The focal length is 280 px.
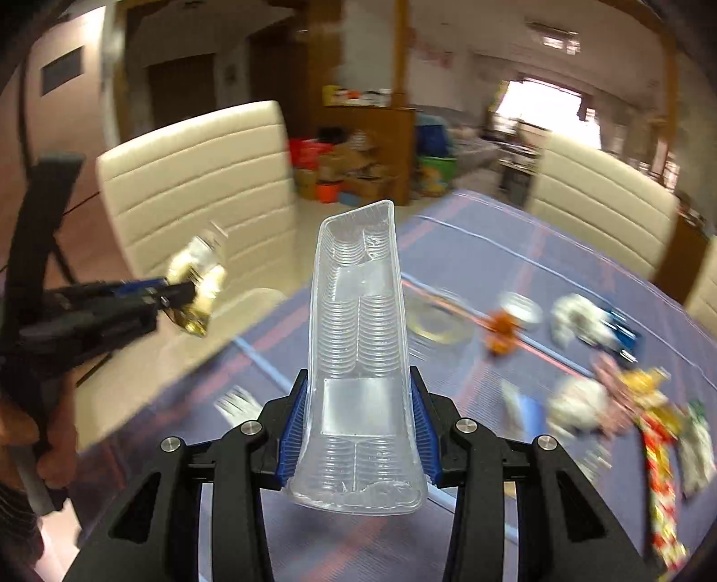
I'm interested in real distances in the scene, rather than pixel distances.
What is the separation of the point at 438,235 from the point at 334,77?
257.0cm

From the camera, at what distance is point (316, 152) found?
214.8cm

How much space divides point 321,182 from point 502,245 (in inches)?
86.53

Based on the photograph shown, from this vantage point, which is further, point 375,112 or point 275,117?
point 375,112

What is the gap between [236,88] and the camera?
104.45 inches

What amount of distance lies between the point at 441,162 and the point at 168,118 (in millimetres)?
3282

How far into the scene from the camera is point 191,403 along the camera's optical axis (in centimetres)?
17.8

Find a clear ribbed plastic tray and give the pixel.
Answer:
(358, 341)

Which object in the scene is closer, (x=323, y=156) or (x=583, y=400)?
(x=583, y=400)

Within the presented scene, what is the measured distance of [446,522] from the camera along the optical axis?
118mm

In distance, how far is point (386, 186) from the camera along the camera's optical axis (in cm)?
224.9

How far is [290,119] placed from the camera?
2.45 meters

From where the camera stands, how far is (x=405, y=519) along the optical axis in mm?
123

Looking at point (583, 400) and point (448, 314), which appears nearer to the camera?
point (583, 400)

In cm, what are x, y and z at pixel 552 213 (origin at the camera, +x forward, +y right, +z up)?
(52.6, 46.0, 19.2)

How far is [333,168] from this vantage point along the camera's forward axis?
218.2cm

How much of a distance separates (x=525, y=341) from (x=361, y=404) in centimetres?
19.1

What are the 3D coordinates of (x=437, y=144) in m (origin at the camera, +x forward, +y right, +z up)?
(2.341, 0.754, 1.430)
